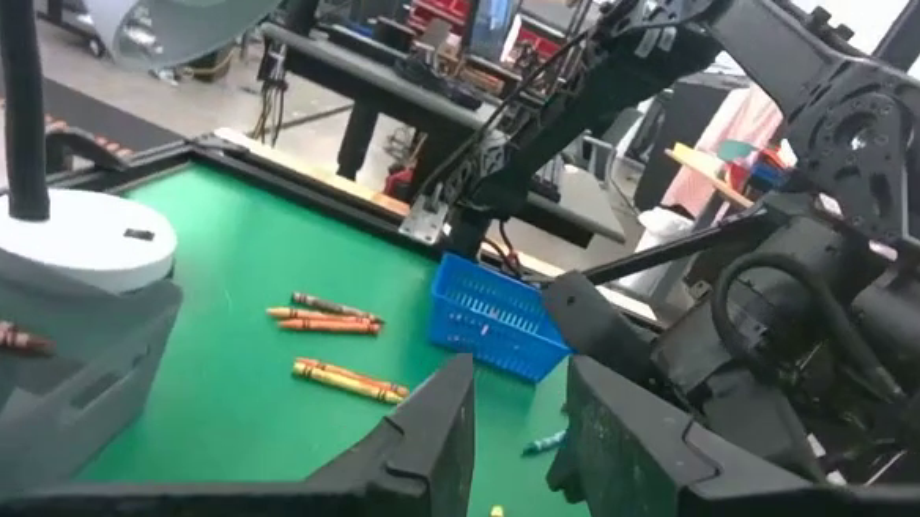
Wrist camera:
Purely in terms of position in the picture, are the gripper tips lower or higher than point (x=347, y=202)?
lower
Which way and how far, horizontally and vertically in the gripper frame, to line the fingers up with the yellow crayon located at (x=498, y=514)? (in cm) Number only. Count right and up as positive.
[0.4, -20.7]
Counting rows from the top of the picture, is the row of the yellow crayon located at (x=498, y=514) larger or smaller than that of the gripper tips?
larger
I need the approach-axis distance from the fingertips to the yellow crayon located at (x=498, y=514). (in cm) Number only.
17.6
